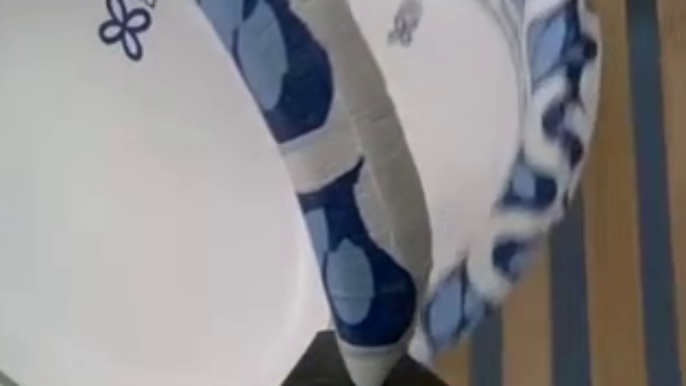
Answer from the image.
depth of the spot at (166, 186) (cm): 14.9
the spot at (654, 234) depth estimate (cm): 22.7
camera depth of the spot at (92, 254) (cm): 15.6
